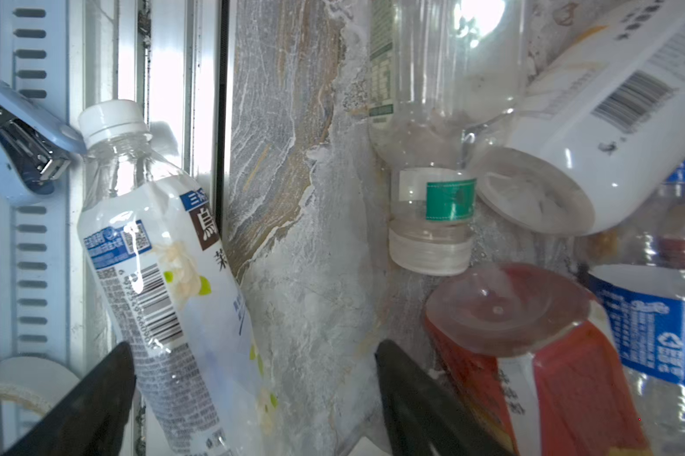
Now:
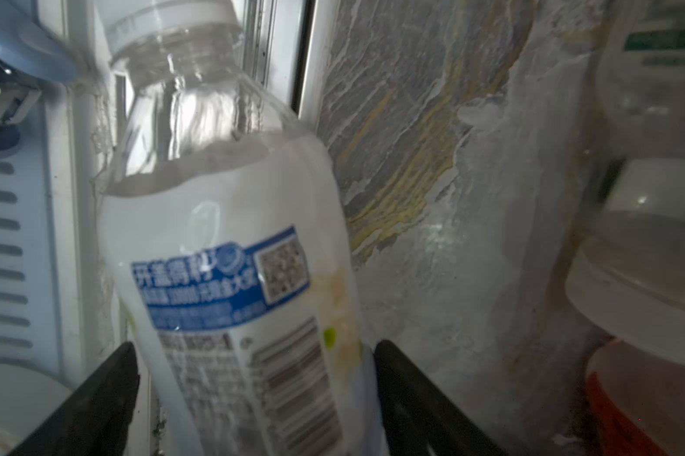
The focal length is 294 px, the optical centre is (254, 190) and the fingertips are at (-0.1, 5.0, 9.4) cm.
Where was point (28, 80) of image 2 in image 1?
[64, 154]
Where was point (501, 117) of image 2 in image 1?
[330, 154]
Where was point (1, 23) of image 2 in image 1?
[52, 126]
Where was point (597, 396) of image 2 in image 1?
[431, 327]
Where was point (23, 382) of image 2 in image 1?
[40, 364]
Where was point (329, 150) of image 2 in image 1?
[238, 181]
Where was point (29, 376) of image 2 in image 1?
[44, 363]
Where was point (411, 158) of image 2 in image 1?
[285, 181]
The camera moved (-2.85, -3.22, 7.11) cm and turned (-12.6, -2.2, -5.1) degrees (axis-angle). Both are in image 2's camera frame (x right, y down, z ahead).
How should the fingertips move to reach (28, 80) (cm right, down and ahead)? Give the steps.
Match in image 1: (64, 154)
Lens distortion: small
Without the rotation = (64, 154) rotated by (12.6, 2.2, 5.1) degrees = (76, 70)
Shift in x = 76 - 28 = 48 px
Pixels from centre = 76 - 254 = -178 px
Depth = (focal length · move right - pixels from centre · move ahead) / shift = (294 · (-2.85) - (-178) · 7.11) / 48 = (-837.9 - (-1265.58)) / 48 = 427.68 / 48 = 8.9 cm
Right of the camera ≈ -6.8 cm
Down from the camera ≈ -3.2 cm
Offset = (right, down, depth) - fingertips = (-6.8, -3.2, 8.9) - (-0.1, 5.0, 9.4) = (-6.7, -8.2, -0.5) cm
Would the fingertips close on that exact spot? no
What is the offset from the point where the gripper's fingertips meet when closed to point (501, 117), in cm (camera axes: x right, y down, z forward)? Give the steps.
Match in image 1: (330, 154)
Lens distortion: small
Without the rotation = (330, 154) rotated by (12.6, 2.2, 5.1) degrees = (353, 93)
Shift in x = 353 - 501 = -148 px
Pixels from centre = 353 - 254 = 99 px
Depth = (focal length · move right - pixels from centre · move ahead) / shift = (294 · (-2.85) - 99 · 7.11) / (-148) = (-837.9 - 703.89) / (-148) = -1541.79 / (-148) = 10.4 cm
Right of the camera ≈ 8.8 cm
Down from the camera ≈ -2.4 cm
Offset = (right, down, depth) - fingertips = (8.8, -2.4, 10.4) - (-0.1, 5.0, 9.4) = (8.9, -7.4, 1.0) cm
Would the fingertips close on that exact spot? no
